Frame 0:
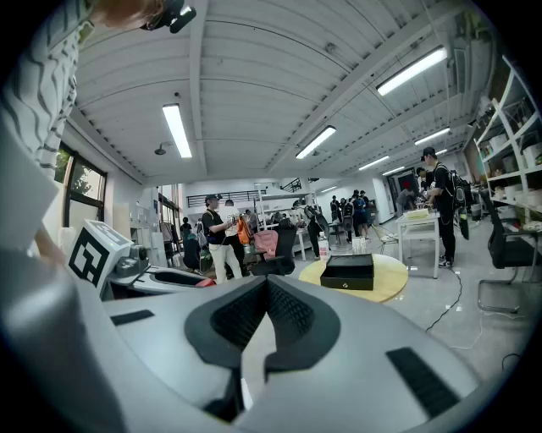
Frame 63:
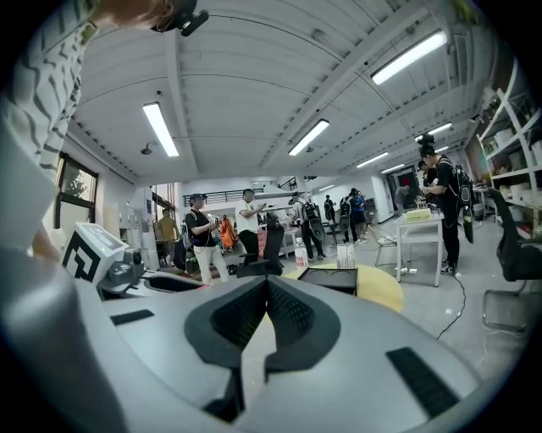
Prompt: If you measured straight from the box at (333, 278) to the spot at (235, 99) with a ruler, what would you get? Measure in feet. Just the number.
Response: 8

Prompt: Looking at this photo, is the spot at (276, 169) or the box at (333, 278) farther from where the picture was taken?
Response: spot at (276, 169)

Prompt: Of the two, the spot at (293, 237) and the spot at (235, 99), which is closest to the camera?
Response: spot at (235, 99)

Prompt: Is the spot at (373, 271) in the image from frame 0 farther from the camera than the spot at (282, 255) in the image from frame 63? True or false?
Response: False.

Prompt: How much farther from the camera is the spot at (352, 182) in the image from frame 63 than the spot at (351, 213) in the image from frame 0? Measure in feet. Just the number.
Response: 4

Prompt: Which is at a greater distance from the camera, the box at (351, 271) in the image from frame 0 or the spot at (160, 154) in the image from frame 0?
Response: spot at (160, 154) in the image from frame 0

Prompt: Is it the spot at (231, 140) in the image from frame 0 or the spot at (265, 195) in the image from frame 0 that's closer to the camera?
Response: spot at (231, 140) in the image from frame 0

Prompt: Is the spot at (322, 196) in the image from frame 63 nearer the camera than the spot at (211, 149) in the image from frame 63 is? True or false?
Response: False.

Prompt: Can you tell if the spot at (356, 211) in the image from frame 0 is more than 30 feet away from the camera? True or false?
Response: False.

